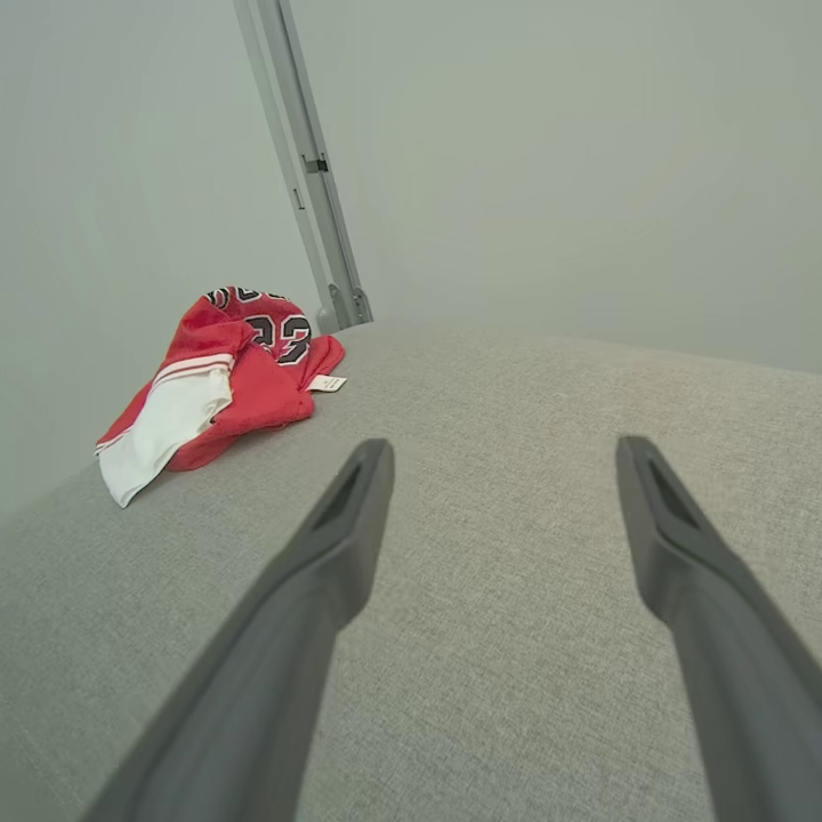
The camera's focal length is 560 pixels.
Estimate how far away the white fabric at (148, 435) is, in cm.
44.5
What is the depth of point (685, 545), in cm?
8.2
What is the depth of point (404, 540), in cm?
32.6
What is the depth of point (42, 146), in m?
0.67
